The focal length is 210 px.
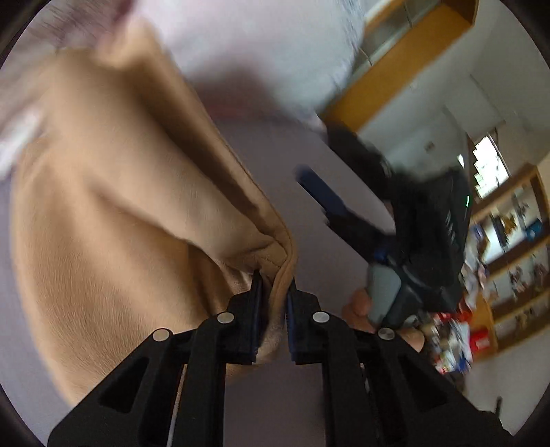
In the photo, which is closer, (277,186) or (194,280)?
(194,280)

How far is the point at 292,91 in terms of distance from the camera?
30.2cm

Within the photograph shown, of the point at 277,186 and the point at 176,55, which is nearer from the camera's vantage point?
the point at 176,55

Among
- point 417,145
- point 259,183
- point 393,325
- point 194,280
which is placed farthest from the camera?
point 417,145

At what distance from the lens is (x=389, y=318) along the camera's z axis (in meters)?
0.122

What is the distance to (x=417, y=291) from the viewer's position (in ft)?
0.362

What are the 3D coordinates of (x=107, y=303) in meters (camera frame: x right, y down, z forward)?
(-0.130, 0.062, 0.121)

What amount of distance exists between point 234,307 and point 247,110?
33.3 centimetres

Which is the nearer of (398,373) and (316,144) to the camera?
(398,373)

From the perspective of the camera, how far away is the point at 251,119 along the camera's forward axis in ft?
1.148

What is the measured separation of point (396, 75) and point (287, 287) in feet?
5.277

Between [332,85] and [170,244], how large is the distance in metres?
0.361

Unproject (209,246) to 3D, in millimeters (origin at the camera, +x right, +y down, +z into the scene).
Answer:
(-37, 13, 119)

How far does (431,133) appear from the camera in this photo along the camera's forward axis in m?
1.851

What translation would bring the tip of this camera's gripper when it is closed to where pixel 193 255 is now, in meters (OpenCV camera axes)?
(-0.061, -0.011, 0.023)

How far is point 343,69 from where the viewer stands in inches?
11.01

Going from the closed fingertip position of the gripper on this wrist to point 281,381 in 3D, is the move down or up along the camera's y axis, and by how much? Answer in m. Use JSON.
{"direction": "down", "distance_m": 0.110}

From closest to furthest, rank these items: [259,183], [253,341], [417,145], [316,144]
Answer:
1. [253,341]
2. [259,183]
3. [316,144]
4. [417,145]

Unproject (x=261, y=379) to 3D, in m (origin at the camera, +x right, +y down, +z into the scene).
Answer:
(-0.011, 0.137, 0.152)

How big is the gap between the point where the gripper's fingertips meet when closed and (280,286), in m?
0.025

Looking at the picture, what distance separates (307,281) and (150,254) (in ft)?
0.553

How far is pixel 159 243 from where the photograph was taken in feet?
0.471

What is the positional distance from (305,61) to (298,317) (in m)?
0.320

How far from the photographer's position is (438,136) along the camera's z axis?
1.822 metres

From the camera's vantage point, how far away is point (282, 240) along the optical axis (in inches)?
4.99

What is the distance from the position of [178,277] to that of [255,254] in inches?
2.51

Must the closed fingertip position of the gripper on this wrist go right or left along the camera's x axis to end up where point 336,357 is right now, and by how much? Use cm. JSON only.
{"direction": "right", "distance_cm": 2.1}
